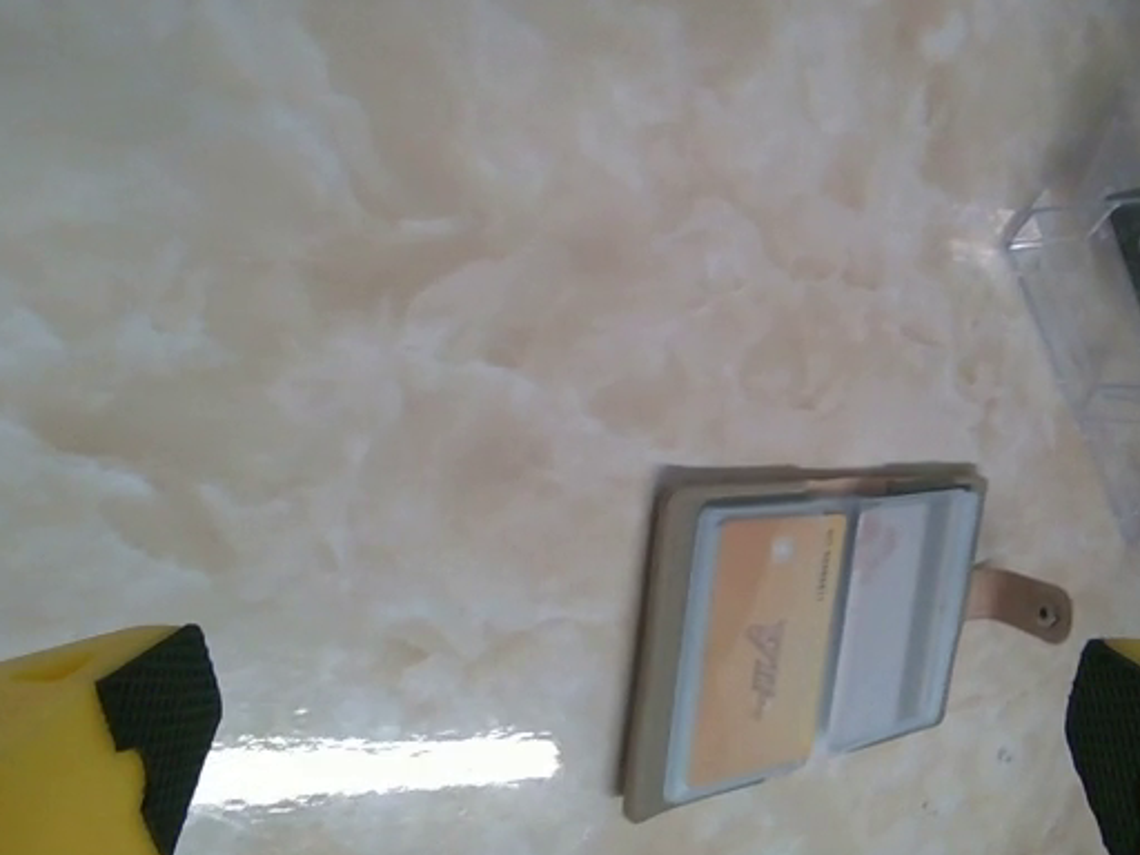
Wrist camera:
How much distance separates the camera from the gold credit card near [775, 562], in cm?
Roughly 27.8 centimeters.
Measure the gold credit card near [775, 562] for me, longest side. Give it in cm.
Roughly 8.6 centimeters.
